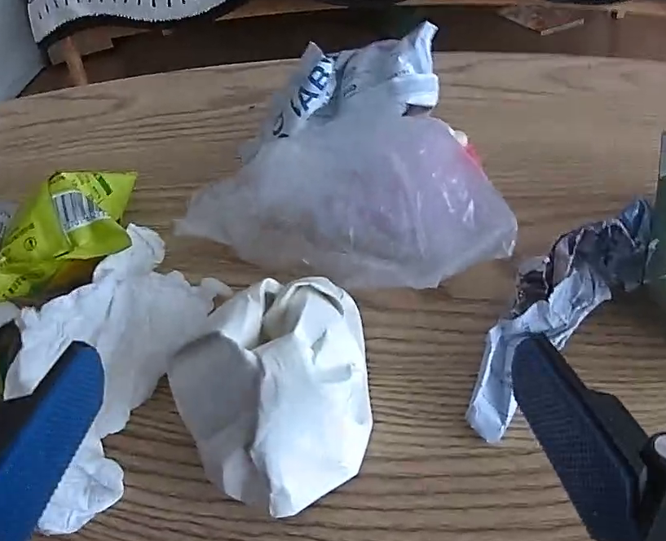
depth from camera for the spot at pixel 584,460
Tell me briefly.
=> It's roughly 8.0 cm from the lens.
Quick one: depth of the spot at pixel 400,433? Tell me briefly.
=> The camera is 17.3 cm from the spot at pixel 400,433.
Of the spot at pixel 13,12 and the spot at pixel 274,6, which lies nearer to the camera? Tell me briefly.
=> The spot at pixel 274,6 is nearer the lens.
Does the spot at pixel 475,68 or the spot at pixel 475,338 sit farther from the camera? Tell me briefly.
=> The spot at pixel 475,68, I'd say.
So how far away from us is the spot at pixel 363,323 in this picture? Tell me briefly.
=> Around 20.5 cm.
